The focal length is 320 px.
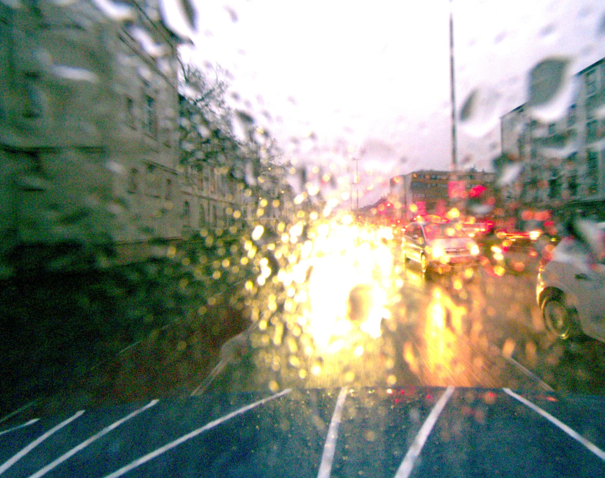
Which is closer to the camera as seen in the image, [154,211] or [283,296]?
[283,296]

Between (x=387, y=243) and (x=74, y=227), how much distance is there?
65.9ft

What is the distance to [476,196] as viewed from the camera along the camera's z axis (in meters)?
13.0

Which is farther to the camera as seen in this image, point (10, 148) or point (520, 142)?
point (520, 142)

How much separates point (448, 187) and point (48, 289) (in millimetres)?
14444

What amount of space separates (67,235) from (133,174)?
348 cm

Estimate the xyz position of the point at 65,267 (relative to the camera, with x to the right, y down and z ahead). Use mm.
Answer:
(-9122, 1095, 14031)

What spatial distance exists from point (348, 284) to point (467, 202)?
26.9 feet

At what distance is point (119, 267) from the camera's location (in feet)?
46.3

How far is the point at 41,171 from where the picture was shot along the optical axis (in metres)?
14.0

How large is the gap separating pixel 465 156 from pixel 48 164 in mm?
17180

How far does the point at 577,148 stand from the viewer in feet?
105

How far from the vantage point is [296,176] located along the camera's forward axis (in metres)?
42.8

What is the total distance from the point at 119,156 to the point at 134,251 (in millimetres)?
4095

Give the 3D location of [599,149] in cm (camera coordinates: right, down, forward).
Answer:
(3195, -957, 2930)

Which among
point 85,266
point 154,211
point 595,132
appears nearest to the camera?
point 85,266

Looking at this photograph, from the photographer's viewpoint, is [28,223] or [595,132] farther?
[595,132]

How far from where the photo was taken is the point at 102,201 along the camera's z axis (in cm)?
1383

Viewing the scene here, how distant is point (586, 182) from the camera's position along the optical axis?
31.1 meters

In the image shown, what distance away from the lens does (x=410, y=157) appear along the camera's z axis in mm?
13811

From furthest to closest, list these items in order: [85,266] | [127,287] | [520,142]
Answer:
[520,142] → [85,266] → [127,287]

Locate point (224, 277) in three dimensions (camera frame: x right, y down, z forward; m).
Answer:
(-2.62, 1.34, 11.77)

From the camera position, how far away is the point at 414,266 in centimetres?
1137
